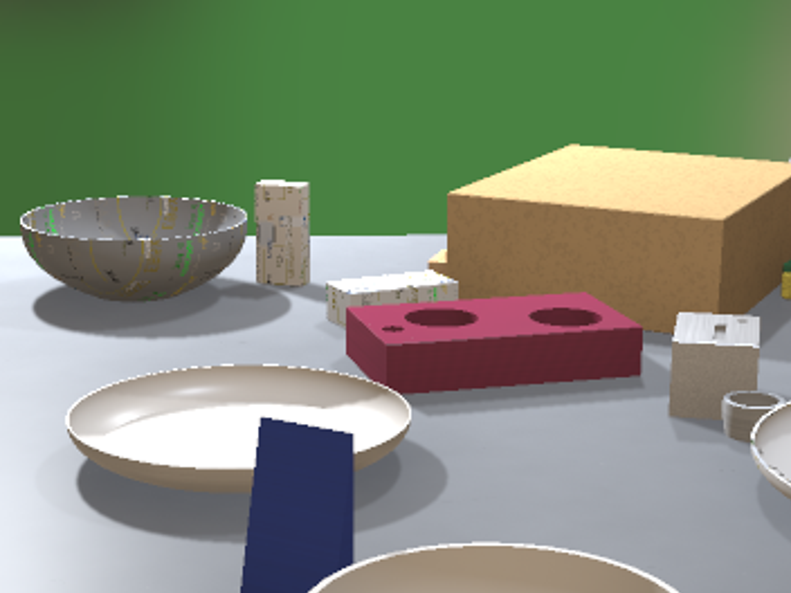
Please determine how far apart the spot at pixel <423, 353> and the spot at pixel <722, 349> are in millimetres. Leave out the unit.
169

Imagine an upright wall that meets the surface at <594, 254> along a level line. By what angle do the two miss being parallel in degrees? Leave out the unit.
0

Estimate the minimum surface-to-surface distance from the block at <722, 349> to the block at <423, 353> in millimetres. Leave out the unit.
23

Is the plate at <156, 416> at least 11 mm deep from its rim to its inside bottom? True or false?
True.

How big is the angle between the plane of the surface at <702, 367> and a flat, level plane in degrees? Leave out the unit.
90

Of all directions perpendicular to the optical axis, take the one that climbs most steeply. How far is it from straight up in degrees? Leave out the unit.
14

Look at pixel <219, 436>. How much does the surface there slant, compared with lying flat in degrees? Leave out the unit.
0

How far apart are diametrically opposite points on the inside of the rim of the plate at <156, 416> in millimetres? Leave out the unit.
171

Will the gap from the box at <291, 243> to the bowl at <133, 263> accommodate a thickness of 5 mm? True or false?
True.

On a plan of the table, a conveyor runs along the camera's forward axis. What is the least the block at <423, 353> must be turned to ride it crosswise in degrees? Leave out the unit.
16

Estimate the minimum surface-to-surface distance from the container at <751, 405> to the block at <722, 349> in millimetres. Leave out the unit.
6

